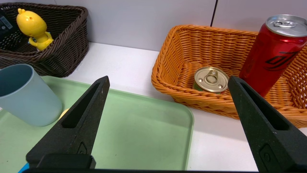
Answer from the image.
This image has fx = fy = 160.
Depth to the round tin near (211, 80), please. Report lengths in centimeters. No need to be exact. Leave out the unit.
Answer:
29
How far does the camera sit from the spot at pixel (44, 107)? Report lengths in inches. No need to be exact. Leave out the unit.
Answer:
11
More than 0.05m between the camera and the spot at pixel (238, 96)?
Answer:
Yes
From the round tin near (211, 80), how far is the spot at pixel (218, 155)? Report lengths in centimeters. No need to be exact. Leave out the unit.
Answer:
13
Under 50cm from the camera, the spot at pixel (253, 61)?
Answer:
Yes
